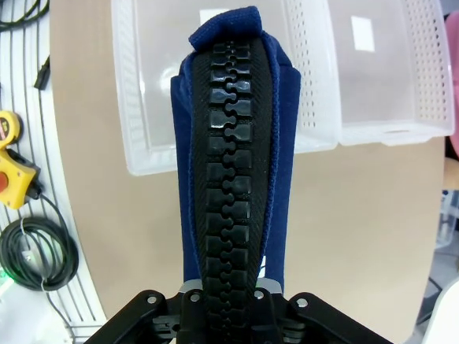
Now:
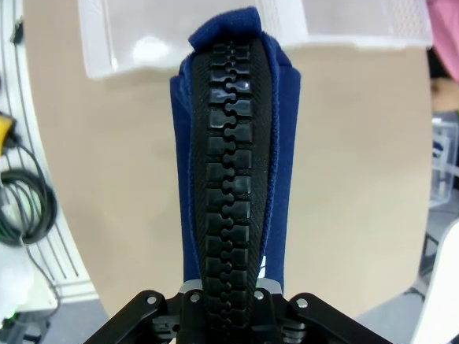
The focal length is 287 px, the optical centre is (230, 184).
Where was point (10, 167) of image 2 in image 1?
[32, 214]
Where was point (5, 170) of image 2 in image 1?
[26, 216]
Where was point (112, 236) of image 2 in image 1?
hidden
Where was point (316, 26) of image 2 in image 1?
[349, 116]
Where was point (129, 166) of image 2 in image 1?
[162, 243]
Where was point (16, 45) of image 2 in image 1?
[40, 90]
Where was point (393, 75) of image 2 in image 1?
[412, 156]
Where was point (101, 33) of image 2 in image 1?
[140, 114]
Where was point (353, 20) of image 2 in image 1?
[383, 105]
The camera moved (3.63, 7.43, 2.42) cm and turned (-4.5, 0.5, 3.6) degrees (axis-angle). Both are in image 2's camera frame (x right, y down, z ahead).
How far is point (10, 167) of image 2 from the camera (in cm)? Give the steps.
Same point in image 1: (32, 214)
Lens distortion: too large to triangulate
Depth ≈ 41.2 cm
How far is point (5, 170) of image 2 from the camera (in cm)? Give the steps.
Same point in image 1: (26, 216)
Lens distortion: too large to triangulate
Depth ≈ 41.0 cm
